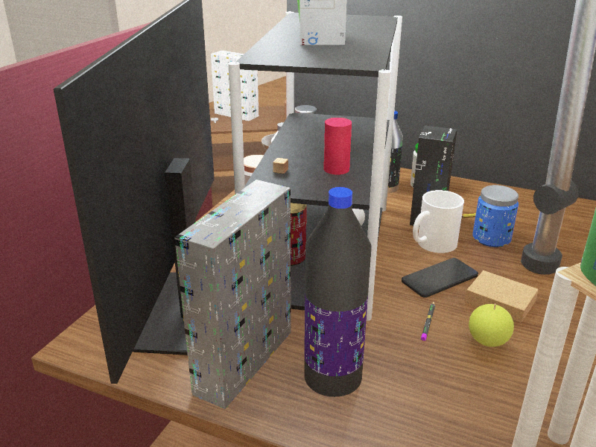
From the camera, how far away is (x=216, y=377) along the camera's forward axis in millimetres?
844

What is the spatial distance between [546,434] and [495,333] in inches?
6.72

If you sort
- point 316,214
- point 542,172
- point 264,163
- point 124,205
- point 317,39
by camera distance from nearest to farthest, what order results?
point 124,205
point 317,39
point 264,163
point 316,214
point 542,172

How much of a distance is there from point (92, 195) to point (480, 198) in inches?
33.21

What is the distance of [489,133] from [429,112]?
15.8 cm

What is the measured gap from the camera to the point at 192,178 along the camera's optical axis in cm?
108.0

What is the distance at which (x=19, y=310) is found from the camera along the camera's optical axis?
4.177 ft

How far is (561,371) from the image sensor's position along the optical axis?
93.8 centimetres

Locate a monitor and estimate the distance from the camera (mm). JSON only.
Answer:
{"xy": [140, 176], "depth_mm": 799}

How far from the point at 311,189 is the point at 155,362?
36.9cm

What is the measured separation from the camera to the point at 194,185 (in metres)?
1.10

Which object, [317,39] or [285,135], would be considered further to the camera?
[285,135]

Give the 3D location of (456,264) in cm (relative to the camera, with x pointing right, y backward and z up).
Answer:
(30.9, -118.7, -7.9)

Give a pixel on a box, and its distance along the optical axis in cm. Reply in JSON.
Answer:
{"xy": [235, 289], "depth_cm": 81.1}

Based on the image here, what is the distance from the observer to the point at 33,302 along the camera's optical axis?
1.30m

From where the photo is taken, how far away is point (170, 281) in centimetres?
112.9

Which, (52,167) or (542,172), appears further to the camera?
(542,172)

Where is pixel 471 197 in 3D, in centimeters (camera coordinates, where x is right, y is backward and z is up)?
(41.5, -145.7, 6.2)

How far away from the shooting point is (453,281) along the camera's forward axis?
3.725ft
